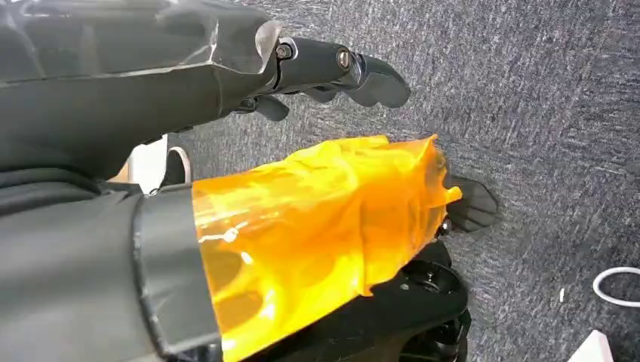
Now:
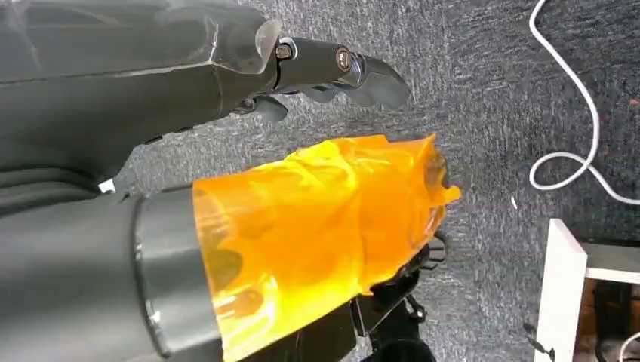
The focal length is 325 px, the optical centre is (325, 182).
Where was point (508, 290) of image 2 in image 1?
out of view
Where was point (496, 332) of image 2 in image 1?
out of view
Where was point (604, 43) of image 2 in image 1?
out of view
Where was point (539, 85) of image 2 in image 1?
out of view
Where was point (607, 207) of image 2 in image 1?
out of view
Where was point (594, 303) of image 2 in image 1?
out of view
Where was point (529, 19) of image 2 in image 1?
out of view
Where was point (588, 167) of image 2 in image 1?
out of view
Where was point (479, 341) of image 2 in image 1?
out of view
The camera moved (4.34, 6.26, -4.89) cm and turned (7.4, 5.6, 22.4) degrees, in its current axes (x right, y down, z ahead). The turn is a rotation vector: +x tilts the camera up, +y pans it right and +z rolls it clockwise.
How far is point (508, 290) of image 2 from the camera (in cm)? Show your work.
Match in image 1: out of view, so can't triangulate
Depth by eye ≈ 64.5 cm
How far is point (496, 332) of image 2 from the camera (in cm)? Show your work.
Match in image 1: out of view, so can't triangulate
Depth by eye ≈ 67.5 cm
